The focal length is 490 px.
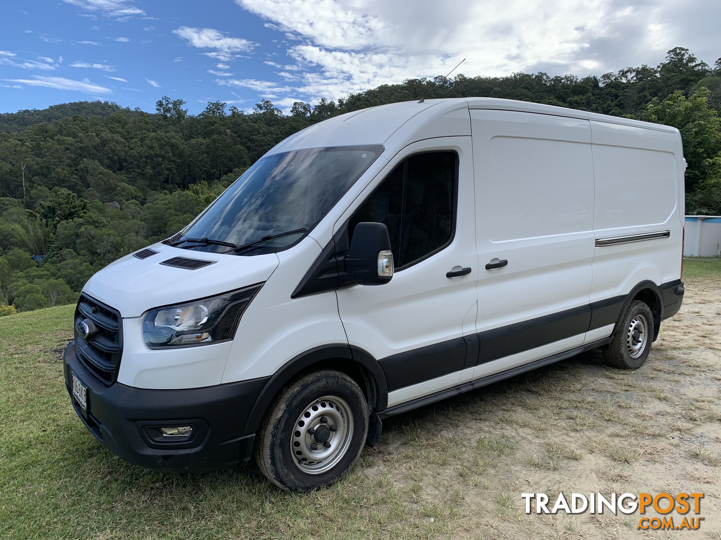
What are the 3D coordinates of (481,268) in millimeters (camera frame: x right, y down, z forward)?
(858, -10, 3445)

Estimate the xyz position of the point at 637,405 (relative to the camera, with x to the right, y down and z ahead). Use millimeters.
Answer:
(2354, 1152, 4137)

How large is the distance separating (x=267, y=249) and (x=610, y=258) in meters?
3.32

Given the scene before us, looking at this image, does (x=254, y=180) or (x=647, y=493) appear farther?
(x=254, y=180)

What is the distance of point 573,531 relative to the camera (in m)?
2.58

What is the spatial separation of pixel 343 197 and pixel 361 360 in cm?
98

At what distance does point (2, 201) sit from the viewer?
65.1 meters

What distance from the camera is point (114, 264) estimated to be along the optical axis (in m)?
3.29

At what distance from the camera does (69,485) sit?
9.80 ft

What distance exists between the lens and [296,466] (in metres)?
2.81

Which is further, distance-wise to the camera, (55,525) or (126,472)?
(126,472)

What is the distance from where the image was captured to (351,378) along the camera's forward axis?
9.96 ft

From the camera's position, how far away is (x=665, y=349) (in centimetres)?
580

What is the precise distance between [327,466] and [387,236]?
1445mm

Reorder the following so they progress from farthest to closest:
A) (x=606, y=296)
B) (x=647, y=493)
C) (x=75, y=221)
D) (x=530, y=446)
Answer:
(x=75, y=221), (x=606, y=296), (x=530, y=446), (x=647, y=493)

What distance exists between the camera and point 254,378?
254cm

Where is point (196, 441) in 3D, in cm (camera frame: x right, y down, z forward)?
(-84, 88, 248)

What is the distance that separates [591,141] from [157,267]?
3.71 m

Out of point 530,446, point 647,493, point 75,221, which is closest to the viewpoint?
point 647,493

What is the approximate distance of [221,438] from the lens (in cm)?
251

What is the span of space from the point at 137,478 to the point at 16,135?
81.0 metres

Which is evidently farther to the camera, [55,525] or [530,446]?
[530,446]

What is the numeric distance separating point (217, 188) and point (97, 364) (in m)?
52.4
